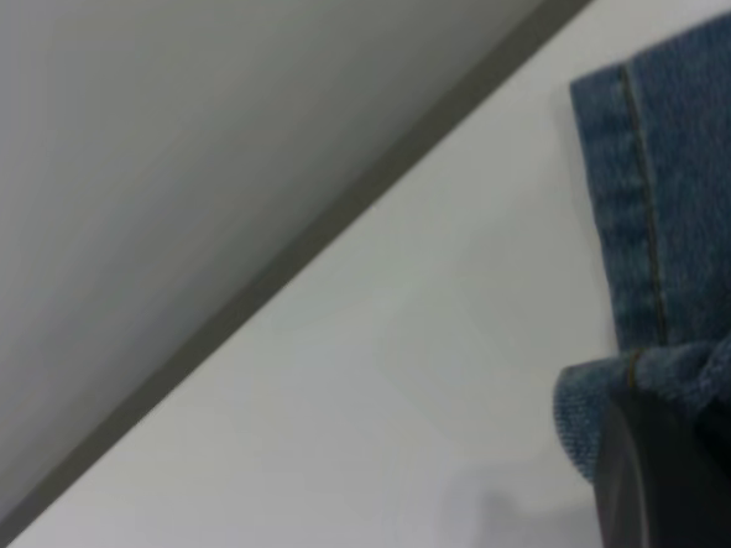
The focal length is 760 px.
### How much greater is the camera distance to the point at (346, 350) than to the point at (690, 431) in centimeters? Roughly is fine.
15 centimetres

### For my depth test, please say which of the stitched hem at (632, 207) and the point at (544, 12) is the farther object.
the point at (544, 12)

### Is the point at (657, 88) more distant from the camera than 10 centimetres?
yep

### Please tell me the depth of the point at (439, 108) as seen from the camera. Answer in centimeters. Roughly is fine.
28 centimetres

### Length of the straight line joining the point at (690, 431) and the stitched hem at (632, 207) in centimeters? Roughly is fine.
12 centimetres

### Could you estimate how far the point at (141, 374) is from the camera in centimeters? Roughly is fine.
32 centimetres

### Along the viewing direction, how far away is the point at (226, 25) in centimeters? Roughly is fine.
30 centimetres

